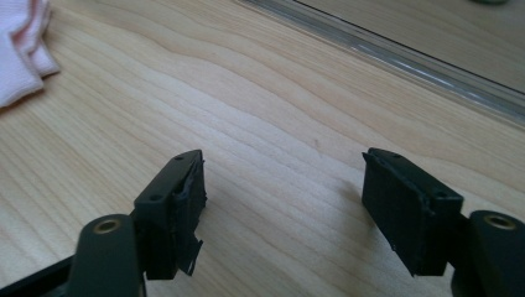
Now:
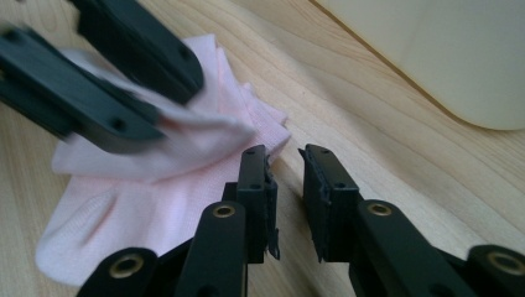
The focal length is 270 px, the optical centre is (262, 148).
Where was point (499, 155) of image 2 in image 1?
[176, 0]
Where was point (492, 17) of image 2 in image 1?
out of view
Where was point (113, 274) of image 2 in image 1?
on the gripper
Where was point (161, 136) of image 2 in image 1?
moved
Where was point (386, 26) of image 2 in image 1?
out of view
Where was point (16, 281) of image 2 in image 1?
out of view
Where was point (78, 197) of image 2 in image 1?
out of view
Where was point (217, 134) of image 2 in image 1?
out of view
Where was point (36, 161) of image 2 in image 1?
out of view
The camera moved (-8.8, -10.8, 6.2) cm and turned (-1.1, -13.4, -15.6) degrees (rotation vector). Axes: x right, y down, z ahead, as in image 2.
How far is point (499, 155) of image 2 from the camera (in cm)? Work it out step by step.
Match in image 1: (176, 0)
Lens distortion: small
With the camera's turn undone = (176, 0) rotated by (1.1, 13.4, 15.6) degrees = (283, -11)
Disparity in x = 283 − 499 = -216 px
Pixels from centre = 283 − 262 = 21 px
Depth = (focal length × move right − pixels from centre × move ahead) ÷ disparity = (270 × (-8.8) − 21 × 6.2) ÷ (-216) = (-2376 − 130.2) ÷ (-216) = -2506.2 ÷ (-216) = 11.6 cm
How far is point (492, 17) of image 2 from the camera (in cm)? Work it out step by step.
Match in image 1: out of view, so can't triangulate
Depth by eye ≈ 8.7 cm
